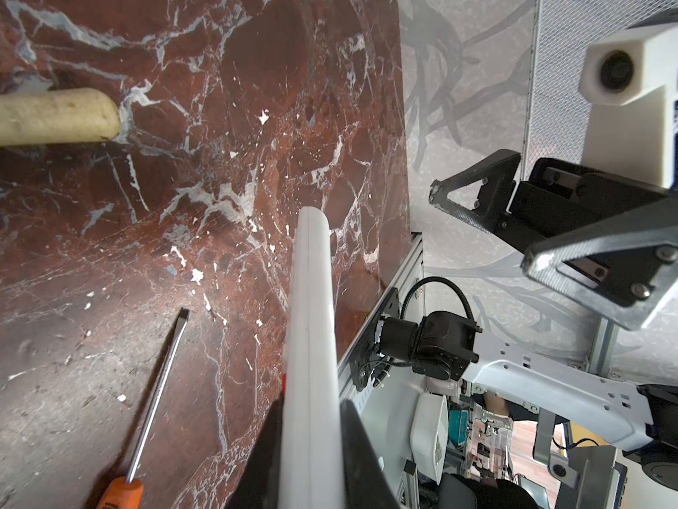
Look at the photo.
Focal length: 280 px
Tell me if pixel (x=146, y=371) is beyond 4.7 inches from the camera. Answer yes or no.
Yes

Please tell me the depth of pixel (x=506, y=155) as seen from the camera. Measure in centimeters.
24.7 centimeters

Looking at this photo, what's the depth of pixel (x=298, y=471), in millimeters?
64 millimeters

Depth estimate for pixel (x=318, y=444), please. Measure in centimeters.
6.9 centimeters

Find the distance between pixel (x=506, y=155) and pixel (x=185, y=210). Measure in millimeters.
255 millimeters

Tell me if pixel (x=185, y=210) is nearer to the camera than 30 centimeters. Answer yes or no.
Yes

